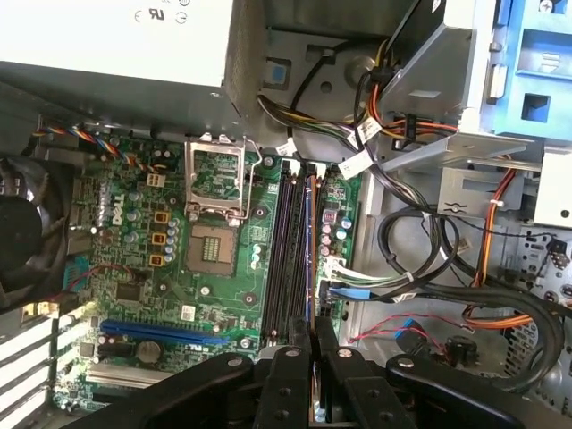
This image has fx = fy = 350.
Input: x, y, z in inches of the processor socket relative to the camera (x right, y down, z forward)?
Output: -2.5, 0.9, 11.9
